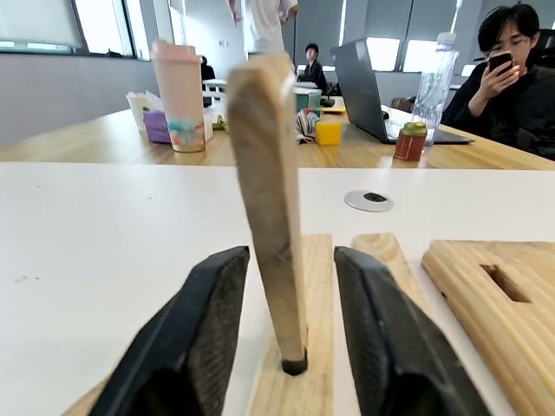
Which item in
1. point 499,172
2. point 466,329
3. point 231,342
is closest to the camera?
point 231,342

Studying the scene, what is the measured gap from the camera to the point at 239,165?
0.216 feet

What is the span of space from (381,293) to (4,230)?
1.084ft

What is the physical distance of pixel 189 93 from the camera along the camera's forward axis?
479mm

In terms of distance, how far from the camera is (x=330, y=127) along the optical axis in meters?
0.585

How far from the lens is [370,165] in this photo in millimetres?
484

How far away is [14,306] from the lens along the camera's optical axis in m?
0.168

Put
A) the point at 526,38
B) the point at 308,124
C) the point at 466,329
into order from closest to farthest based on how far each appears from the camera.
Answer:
the point at 466,329, the point at 308,124, the point at 526,38

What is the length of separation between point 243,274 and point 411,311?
0.180 feet

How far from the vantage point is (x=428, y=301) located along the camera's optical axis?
18.6cm

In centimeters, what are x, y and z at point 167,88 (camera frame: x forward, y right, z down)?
(46.3, -20.7, -24.6)

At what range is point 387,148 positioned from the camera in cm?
59.2

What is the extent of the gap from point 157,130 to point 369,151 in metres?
0.451

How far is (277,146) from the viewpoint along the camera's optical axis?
0.062 metres

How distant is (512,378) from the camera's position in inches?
5.00

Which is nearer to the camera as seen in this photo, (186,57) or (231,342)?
(231,342)

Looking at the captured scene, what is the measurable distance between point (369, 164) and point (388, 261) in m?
0.340

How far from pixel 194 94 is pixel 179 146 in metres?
0.099

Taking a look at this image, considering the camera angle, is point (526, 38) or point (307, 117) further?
point (526, 38)

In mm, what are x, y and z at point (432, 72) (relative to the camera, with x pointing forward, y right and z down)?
(528, 294, -314)

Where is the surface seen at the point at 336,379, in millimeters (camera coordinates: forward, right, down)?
(133, 25, 76)

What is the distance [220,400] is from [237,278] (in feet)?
0.111

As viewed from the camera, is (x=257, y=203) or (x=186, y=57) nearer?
(x=257, y=203)
